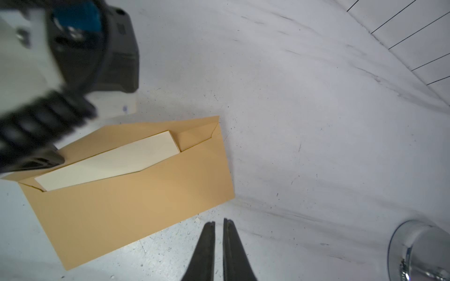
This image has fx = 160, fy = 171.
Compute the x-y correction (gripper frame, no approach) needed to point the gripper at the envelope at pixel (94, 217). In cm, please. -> To center the envelope at pixel (94, 217) on the tool axis, the gripper moves 15.5 cm to the left and 7.7 cm down.
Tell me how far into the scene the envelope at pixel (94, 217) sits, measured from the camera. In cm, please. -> The camera sees the envelope at a depth of 19.3 cm.
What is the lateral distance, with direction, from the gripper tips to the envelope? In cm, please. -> Seen from the wrist camera, the envelope is offset from the fingertips by 15.5 cm to the left.
